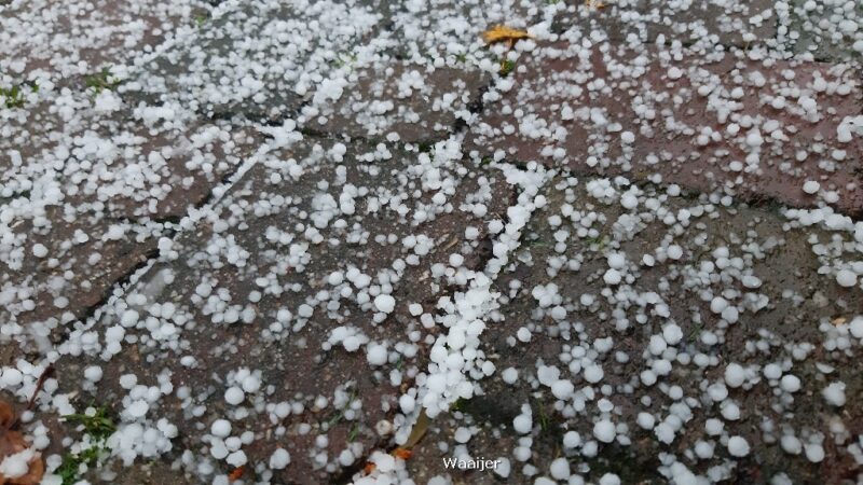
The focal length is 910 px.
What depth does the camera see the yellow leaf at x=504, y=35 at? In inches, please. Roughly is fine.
Roughly 21 inches.
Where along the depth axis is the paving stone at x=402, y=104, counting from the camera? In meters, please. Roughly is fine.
0.51 meters or so.
